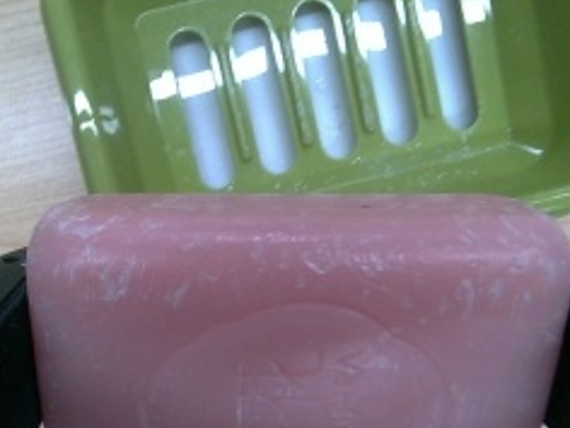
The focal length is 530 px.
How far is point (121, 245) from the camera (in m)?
0.071
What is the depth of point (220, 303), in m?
0.072
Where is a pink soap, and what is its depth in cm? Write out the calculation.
Location: (300, 342)
Edge pixels: (37, 362), (554, 362)
Apparent span = 554 - 37 = 517 px
Physical span: about 7.7 cm
Distance = focal length * physical span / apparent span = 530 * 7.7 / 517 = 7.9 cm
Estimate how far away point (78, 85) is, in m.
0.114
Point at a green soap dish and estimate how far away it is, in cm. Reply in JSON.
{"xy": [257, 83], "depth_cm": 14.5}
